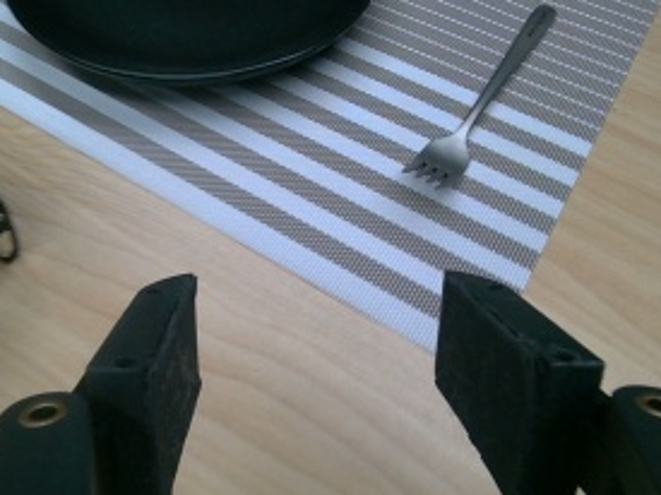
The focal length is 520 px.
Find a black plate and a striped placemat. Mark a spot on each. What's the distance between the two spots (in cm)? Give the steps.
Black plate: pixel (147, 34), depth ~ 28.4 cm
Striped placemat: pixel (275, 152), depth ~ 25.9 cm
Difference in the image plane ~ 9.9 cm
Depth difference = 28.4 - 25.9 = 2.5 cm
Straight-line distance = sqrt(difference in the image plane**2 + depth difference**2) = sqrt(9.9**2 + 2.5**2) = 10.2 cm
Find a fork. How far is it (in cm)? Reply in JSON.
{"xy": [441, 162], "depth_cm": 24.6}
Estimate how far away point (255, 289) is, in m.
0.224
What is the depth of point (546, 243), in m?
0.238
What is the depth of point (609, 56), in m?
0.298
